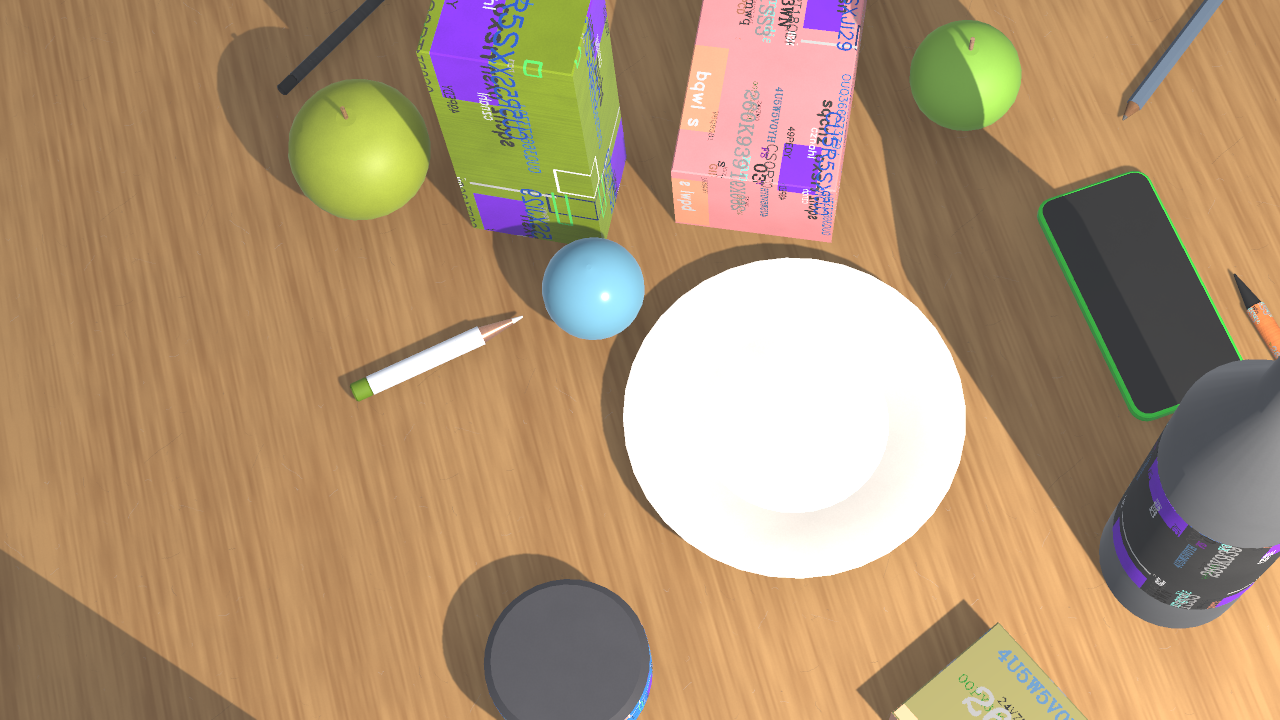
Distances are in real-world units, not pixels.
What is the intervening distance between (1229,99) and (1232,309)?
0.439 feet

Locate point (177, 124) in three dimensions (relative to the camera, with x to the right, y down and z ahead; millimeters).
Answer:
(-279, -142, 1091)

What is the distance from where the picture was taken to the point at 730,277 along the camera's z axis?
3.323 feet

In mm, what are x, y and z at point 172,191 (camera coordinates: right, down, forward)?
(-277, -100, 1074)

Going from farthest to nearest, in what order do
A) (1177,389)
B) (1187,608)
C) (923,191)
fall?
(923,191), (1177,389), (1187,608)

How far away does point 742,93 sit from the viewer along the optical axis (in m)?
1.003

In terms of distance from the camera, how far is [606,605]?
0.929 metres

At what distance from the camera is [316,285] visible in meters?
1.046

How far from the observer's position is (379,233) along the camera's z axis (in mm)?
1056

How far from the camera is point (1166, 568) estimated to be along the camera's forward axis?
866 millimetres

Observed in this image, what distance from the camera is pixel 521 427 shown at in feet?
3.298

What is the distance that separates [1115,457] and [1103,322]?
7.6cm

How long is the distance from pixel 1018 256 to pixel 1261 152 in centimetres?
15.6

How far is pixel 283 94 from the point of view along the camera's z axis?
3.583ft

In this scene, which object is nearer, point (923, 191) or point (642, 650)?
point (642, 650)

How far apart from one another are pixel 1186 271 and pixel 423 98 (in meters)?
0.454

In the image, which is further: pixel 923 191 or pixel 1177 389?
pixel 923 191
